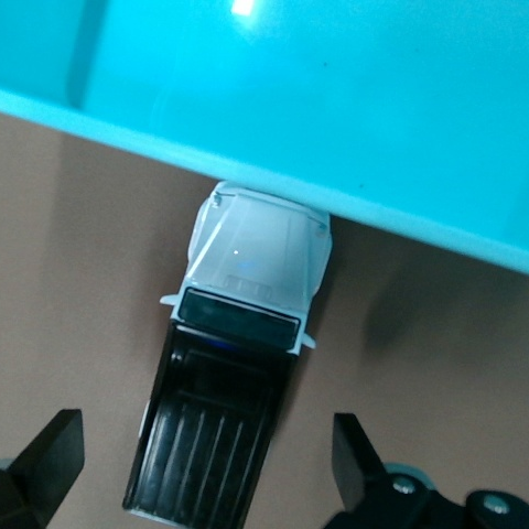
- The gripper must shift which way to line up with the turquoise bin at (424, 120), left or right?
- Right
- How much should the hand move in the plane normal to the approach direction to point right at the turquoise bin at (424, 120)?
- Right: 3.4 inches / up: 4.6 inches
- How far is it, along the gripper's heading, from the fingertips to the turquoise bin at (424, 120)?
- 0.8 inches
